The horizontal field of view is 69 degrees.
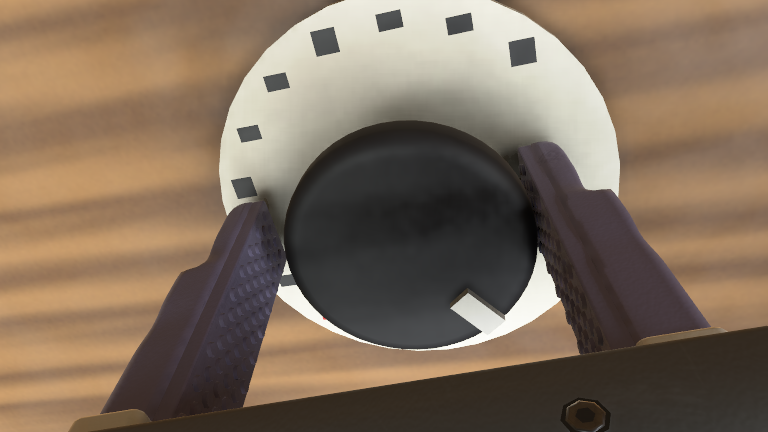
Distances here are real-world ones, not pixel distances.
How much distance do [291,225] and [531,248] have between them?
2.16 inches

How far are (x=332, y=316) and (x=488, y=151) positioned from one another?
2.21 inches

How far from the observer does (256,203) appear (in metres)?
0.151

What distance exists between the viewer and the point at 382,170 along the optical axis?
0.120m

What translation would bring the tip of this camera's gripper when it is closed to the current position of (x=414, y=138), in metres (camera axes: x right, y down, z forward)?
(0.003, -0.013, -0.036)

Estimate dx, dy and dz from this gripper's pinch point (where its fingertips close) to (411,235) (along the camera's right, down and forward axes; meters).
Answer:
(0.003, 0.007, -0.026)

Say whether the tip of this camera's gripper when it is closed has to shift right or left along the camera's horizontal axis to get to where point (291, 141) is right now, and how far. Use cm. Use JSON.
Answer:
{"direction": "left", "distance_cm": 2.8}

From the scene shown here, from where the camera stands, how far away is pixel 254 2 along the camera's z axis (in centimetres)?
14.0

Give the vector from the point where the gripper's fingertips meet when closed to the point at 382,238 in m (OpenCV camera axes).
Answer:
(-0.003, 0.008, -0.025)

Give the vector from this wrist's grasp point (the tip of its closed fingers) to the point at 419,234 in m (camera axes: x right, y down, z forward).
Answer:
(0.005, 0.007, -0.026)

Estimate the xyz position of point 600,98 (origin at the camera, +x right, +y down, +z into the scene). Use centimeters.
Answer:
(5.3, -2.9, 13.8)

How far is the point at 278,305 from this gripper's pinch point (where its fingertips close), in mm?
60

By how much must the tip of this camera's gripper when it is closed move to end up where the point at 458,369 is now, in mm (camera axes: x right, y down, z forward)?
(23, 56, 39)

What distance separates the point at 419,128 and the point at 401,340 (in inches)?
2.17

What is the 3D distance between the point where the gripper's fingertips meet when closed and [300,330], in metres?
0.064

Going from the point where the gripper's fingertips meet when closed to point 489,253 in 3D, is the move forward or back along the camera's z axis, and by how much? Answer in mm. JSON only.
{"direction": "back", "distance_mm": 26}

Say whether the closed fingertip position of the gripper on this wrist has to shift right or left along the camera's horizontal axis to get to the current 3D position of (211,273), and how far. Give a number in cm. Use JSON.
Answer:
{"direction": "left", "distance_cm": 4.1}

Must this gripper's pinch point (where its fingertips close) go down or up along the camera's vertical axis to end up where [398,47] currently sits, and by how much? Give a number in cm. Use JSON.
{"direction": "up", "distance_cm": 3.8}

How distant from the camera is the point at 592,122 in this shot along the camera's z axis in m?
0.141

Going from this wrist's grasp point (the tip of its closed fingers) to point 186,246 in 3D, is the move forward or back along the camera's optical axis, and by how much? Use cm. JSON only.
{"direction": "forward", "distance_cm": 2.5}
